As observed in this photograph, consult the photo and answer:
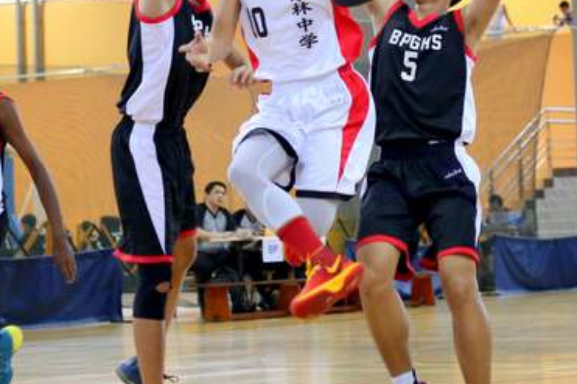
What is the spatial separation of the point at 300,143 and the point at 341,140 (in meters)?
0.14

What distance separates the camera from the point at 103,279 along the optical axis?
17610 mm

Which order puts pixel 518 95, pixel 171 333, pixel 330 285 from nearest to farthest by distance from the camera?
pixel 330 285 < pixel 171 333 < pixel 518 95

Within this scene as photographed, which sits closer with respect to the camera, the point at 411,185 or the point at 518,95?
the point at 411,185

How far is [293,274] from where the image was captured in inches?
704

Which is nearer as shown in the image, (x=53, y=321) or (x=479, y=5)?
(x=479, y=5)

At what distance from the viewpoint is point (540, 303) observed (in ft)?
58.9

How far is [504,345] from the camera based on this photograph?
11801mm

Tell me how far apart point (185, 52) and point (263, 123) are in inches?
14.5

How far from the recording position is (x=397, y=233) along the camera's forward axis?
578 centimetres

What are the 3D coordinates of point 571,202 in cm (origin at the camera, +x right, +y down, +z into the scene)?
(400, 16, 2395)

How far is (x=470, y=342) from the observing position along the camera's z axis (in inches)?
223

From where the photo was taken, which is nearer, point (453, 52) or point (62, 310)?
point (453, 52)

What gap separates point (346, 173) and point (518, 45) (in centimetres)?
1485

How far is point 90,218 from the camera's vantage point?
19899 millimetres

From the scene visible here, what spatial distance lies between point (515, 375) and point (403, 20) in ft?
12.0

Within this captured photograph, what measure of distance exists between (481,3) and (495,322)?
9.18 metres

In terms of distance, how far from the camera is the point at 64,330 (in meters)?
16.6

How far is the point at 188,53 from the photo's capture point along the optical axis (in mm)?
5640

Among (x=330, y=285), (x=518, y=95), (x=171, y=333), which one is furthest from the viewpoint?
(x=518, y=95)

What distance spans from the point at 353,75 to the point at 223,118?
44.3 feet

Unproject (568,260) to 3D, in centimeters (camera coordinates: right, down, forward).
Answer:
(352, 86, 2139)

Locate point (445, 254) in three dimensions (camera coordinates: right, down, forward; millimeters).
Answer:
(524, 207, 5675)
